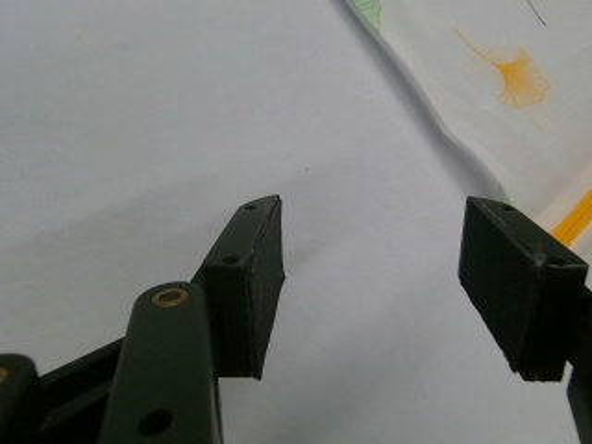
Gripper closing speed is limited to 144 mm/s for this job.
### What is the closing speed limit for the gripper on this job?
The gripper's closing speed is limited to 144 mm/s.

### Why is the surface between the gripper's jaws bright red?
The surface between the jaws isn't red; it is a plain pale grey-white.

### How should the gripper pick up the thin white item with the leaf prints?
Pinch its edge gently.

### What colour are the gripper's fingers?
The gripper's fingers are black.

### Say whether the spot at pixel x=587, y=84 is located less than 10 cm from the camera that shot this. Yes or no?
No

### Verify: the surface at x=47, y=171 has smaller depth from the camera than the surface at x=531, y=308. Yes or no?
No

